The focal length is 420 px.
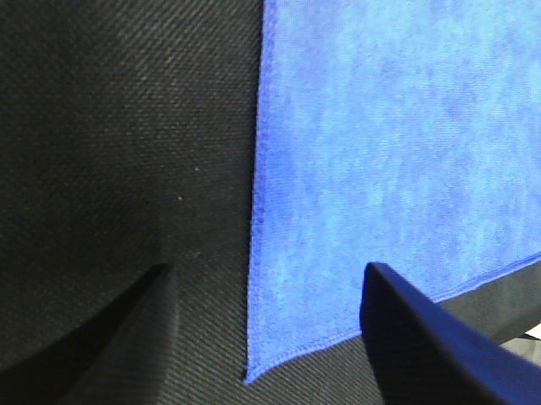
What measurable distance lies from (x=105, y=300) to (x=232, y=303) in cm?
4.7

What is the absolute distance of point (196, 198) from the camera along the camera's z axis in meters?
0.14

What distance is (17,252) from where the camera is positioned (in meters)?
0.11

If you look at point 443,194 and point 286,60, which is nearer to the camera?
point 286,60

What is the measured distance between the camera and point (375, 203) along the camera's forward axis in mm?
192

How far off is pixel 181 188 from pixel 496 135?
0.20m

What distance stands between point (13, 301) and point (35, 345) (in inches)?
0.58

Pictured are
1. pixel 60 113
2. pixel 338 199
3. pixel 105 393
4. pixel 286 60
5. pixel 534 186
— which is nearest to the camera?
pixel 105 393

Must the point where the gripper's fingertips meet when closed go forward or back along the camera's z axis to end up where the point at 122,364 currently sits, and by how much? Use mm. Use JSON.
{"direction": "back", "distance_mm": 43}

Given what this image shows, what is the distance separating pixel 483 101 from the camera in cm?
22.8

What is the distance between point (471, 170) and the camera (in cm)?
23.4

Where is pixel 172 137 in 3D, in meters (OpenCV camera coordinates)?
(-0.030, -0.014, 0.131)

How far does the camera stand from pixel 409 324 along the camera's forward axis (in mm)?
88

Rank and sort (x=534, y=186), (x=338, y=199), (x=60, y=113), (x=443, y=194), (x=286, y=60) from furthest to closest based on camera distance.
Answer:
(x=534, y=186) → (x=443, y=194) → (x=338, y=199) → (x=286, y=60) → (x=60, y=113)

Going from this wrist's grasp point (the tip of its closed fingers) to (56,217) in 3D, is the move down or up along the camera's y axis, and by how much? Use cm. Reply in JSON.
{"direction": "up", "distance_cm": 2.3}

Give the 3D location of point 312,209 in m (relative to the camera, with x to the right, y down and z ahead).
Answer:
(0.018, 0.010, 0.170)

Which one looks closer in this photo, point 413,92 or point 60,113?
point 60,113

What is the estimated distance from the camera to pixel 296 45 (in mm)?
151

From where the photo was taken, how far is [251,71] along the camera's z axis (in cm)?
14.4

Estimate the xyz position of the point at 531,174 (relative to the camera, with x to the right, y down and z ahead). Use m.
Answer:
(0.173, -0.007, 0.278)

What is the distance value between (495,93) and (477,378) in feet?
0.69

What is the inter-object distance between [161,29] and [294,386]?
0.15 meters

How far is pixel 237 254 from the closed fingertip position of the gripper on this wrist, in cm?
3.4

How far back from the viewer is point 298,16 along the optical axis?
15.0 cm

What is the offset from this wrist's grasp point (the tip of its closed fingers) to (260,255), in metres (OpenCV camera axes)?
(-0.003, -0.005, 0.037)

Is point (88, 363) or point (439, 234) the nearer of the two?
point (88, 363)

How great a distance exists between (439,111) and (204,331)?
150 millimetres
